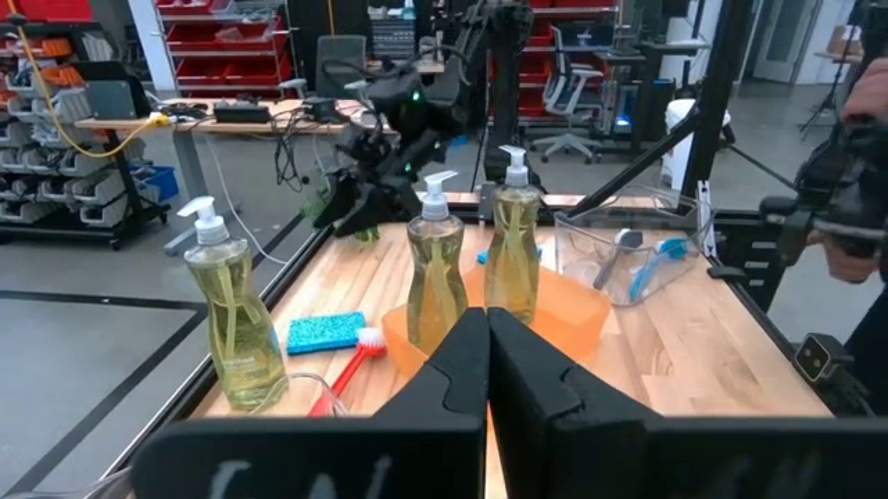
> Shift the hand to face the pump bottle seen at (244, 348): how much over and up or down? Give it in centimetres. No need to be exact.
23 left, 21 down
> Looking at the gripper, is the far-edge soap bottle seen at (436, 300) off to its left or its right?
left
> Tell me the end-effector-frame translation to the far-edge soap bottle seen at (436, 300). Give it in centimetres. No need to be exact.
2 left, 16 down, 35 forward
